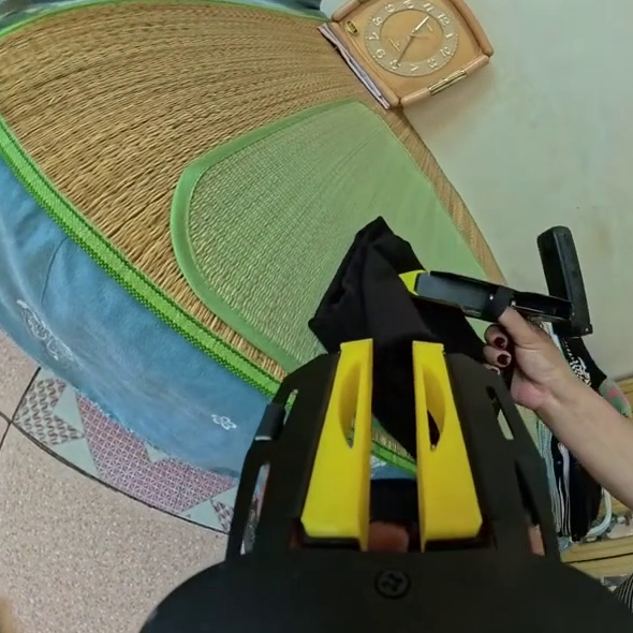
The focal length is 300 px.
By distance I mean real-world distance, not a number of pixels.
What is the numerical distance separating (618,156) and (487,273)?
2.810ft

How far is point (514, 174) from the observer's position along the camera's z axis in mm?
1070

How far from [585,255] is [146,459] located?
80.08 inches

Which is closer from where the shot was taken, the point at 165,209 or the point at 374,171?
the point at 165,209

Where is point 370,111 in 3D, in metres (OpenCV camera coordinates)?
(0.131, -0.644, 0.826)

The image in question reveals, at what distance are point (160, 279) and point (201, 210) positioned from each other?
8.9cm

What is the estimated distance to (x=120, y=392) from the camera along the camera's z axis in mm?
345

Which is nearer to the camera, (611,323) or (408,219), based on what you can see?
(408,219)

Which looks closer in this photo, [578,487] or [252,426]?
[252,426]

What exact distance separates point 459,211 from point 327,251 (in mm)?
963

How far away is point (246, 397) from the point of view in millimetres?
280

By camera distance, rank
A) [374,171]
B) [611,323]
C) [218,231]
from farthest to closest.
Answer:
[611,323], [374,171], [218,231]

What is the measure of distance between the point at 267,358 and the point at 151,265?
0.13 meters

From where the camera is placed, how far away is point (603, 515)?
101.7 centimetres

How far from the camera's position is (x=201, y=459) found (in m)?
0.42

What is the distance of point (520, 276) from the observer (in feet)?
4.55

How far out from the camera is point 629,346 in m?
1.34

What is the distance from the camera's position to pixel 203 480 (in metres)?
0.81

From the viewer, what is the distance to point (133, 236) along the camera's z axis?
236 mm

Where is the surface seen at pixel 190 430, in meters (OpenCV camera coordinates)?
(-0.164, 0.135, 0.353)

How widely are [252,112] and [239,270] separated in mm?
296

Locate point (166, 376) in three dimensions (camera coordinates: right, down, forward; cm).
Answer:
(-14.7, 5.2, 27.7)

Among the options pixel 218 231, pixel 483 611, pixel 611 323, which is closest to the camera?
pixel 483 611
